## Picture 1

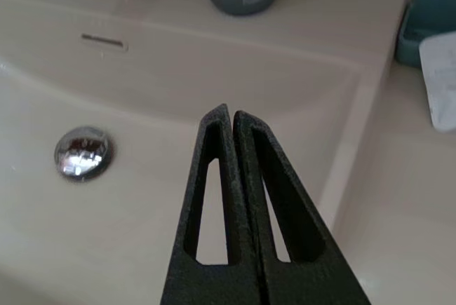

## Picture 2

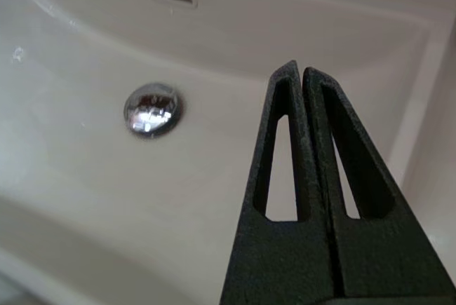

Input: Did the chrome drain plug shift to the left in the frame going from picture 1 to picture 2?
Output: no
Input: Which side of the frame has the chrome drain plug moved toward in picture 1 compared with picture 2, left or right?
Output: left
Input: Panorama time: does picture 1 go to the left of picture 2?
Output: no
